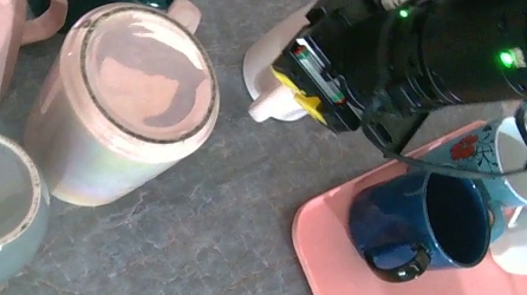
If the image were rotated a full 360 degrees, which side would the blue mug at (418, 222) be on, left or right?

right

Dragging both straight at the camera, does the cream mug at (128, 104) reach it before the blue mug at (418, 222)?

yes

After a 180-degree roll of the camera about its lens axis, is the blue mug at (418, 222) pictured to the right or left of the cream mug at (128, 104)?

left

